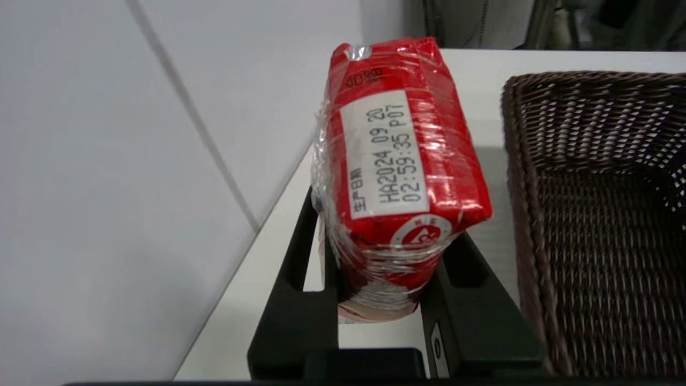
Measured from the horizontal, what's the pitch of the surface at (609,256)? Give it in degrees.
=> 1°
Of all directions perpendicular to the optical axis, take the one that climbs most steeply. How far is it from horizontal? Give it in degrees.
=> 44°
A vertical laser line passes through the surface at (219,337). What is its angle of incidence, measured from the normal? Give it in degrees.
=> 0°
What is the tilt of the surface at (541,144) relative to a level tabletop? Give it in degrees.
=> 70°
